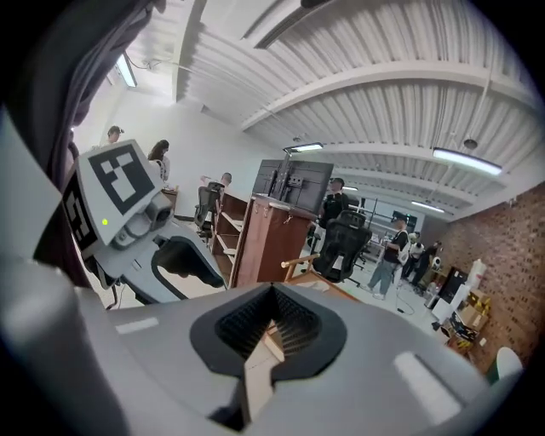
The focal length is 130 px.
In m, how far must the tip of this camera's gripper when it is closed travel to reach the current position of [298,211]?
0.676

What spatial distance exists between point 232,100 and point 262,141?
1.476 m

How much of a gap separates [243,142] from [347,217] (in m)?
3.176

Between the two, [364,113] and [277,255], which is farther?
[364,113]

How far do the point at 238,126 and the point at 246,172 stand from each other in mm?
1270

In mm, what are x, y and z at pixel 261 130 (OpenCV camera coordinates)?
(-354, -2521, 3275)

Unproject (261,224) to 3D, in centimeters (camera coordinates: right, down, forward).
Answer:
(-7.1, 3.7, 78.8)

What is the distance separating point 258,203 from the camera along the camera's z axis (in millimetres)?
820

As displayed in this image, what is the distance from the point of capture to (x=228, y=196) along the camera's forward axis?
1.511m

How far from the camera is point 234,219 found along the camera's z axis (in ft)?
4.425

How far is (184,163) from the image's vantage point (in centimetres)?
248.0

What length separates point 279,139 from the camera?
11.345ft

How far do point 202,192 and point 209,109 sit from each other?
2.389 m

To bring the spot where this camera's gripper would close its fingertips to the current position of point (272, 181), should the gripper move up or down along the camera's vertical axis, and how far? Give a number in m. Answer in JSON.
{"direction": "up", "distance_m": 0.532}

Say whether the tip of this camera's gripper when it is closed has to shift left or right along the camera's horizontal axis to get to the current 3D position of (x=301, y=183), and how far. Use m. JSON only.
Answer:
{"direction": "right", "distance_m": 0.329}

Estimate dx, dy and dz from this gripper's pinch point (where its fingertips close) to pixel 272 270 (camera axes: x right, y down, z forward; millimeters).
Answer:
(4, 306, 745)

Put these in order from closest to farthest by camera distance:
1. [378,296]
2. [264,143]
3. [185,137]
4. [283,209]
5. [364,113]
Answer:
1. [283,209]
2. [364,113]
3. [378,296]
4. [185,137]
5. [264,143]

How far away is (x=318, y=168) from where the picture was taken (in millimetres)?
1390

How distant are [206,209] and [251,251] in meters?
1.444

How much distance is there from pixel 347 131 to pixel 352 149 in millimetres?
465

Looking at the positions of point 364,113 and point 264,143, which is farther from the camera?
point 264,143

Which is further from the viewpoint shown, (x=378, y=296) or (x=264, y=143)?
(x=264, y=143)

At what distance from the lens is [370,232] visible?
1168 mm

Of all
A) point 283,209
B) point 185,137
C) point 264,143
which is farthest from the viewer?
point 264,143

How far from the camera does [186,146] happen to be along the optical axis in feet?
7.880

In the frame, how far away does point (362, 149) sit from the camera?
7.378 ft

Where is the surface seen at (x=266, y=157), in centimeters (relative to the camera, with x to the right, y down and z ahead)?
(-19.0, -182.9, 362.3)
